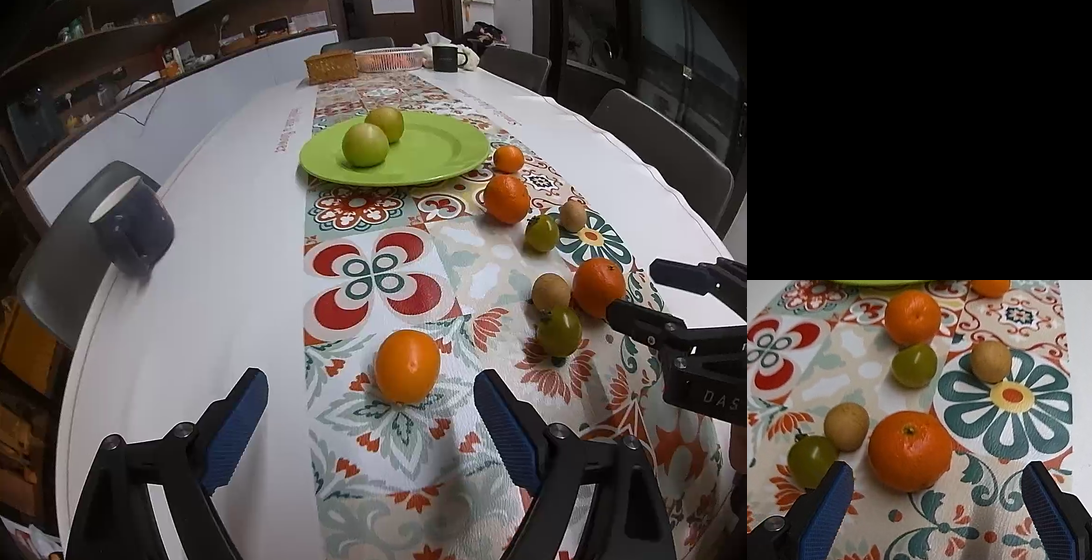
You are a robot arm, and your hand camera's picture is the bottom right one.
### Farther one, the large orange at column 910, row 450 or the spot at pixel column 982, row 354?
The spot at pixel column 982, row 354.

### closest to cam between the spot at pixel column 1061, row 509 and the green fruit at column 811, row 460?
The spot at pixel column 1061, row 509.

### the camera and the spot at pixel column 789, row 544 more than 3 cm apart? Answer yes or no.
Yes.

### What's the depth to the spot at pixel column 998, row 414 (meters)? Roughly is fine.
Around 0.18 m.

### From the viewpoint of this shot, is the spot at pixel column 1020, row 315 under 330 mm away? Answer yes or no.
Yes.

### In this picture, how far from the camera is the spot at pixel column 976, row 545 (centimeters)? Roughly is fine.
Around 14 cm.

